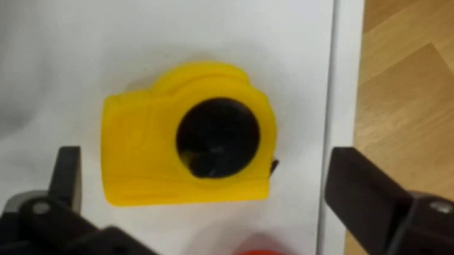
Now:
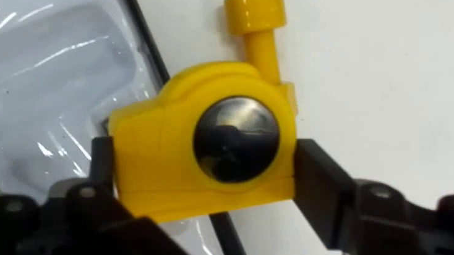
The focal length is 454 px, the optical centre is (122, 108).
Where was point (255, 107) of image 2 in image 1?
moved
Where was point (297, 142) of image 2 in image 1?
moved
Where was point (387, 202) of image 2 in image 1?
on the gripper
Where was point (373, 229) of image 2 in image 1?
on the gripper
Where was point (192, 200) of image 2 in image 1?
moved
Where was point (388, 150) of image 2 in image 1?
out of view
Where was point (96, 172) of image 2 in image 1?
on the gripper
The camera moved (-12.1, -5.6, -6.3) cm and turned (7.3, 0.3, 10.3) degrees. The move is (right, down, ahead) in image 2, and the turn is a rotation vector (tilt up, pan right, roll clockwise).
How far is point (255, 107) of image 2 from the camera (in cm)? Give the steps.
In image 1: it moved, so can't triangulate
Depth ≈ 14.8 cm
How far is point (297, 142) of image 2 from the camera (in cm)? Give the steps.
In image 1: it moved, so can't triangulate
Depth ≈ 15.9 cm
